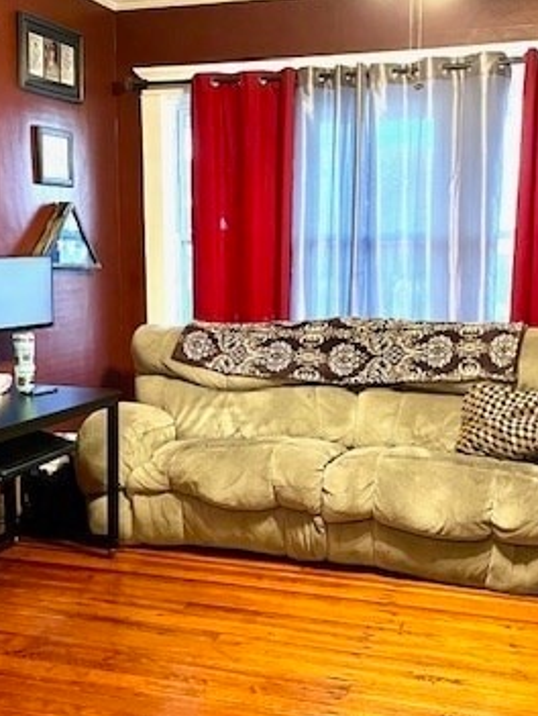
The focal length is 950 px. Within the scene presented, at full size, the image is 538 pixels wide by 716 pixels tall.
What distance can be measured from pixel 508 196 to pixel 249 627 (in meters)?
2.38

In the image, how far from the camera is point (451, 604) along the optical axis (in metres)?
3.42

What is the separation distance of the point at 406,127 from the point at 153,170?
4.39 ft

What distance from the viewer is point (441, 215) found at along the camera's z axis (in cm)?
451

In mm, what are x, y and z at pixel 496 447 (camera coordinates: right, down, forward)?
(908, 360, 3798)

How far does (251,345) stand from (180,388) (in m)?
0.39

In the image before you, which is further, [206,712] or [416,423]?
[416,423]

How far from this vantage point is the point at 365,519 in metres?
3.65

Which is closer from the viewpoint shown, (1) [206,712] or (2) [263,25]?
(1) [206,712]

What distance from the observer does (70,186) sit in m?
4.56

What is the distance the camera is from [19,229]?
4196mm

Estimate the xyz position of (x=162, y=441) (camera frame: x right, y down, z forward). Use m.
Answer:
(-0.46, 0.36, 4.08)

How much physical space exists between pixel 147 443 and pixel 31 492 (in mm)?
581

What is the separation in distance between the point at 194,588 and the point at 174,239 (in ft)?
6.89

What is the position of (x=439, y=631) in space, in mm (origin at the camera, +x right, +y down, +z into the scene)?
(574, 922, 3181)

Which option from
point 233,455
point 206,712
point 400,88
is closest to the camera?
point 206,712

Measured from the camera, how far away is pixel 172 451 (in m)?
3.96

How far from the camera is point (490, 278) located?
4.48 m

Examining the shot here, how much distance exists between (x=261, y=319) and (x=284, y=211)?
21.5 inches

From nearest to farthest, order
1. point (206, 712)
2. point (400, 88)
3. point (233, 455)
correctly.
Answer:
point (206, 712) → point (233, 455) → point (400, 88)

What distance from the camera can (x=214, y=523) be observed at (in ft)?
12.7

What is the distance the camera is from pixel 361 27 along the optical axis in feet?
15.1
